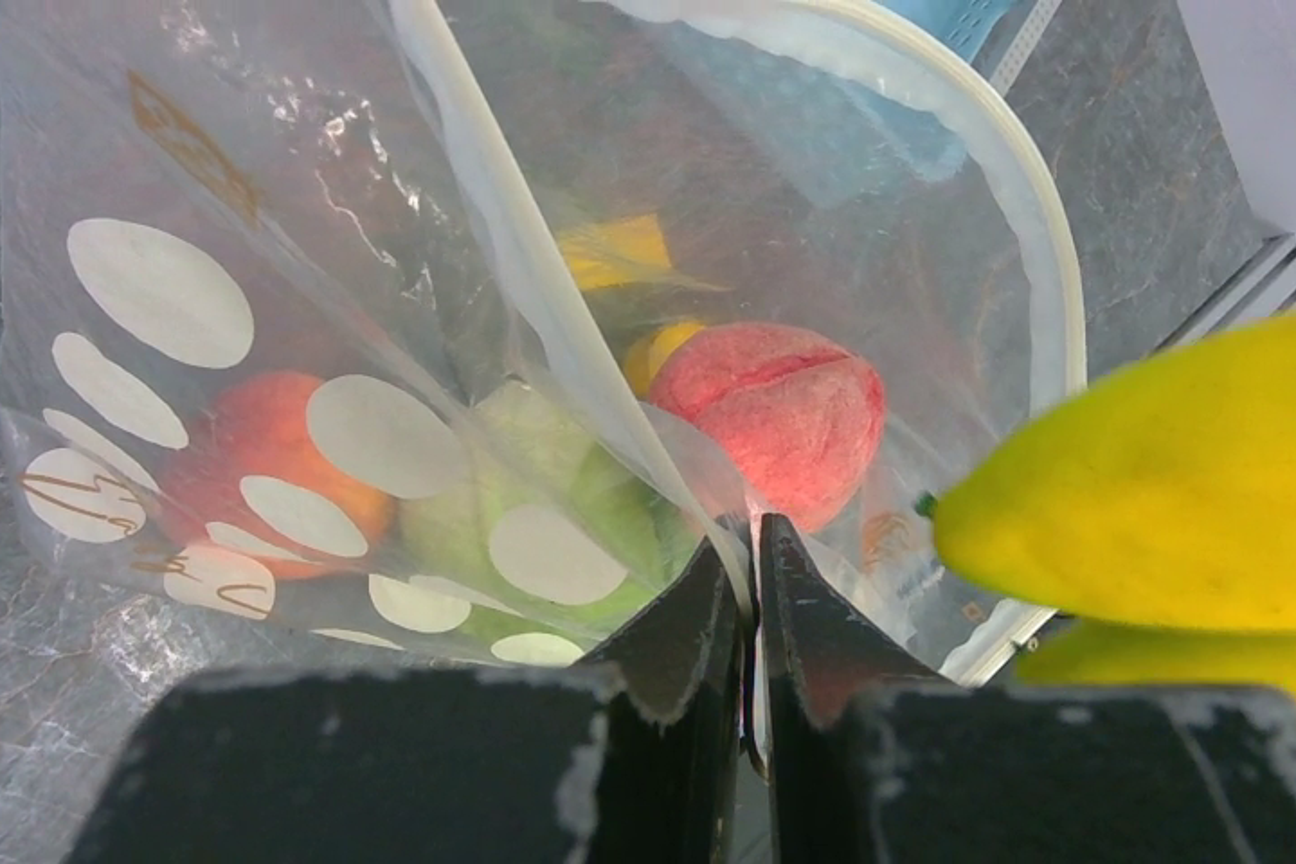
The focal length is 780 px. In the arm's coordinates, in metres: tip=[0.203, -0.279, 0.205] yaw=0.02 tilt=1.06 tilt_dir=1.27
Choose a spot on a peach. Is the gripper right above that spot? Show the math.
Peach: at (774, 391)
Where the gripper would land: (753, 531)
Gap right in the picture ≈ 0.038 m
Gap up in the picture ≈ 0.037 m
Picture right, in the arm's axes = (cos(yaw), sin(yaw)) = (cos(0.02), sin(0.02)) = (1.000, 0.020)
Picture up, in the arm's axes = (-sin(yaw), cos(yaw)) = (-0.020, 1.000)
Move = gap right × picture right + gap up × picture up = 0.038 × (1.000, 0.020) + 0.037 × (-0.020, 1.000) = (0.037, 0.038) m
Goal = tip + move = (0.203, -0.279) + (0.037, 0.038) = (0.240, -0.241) m
Distance to move = √(0.037² + 0.038²) = 0.053 m
Lined up (within 0.02 m)? 0.053 ≥ 0.02, so no
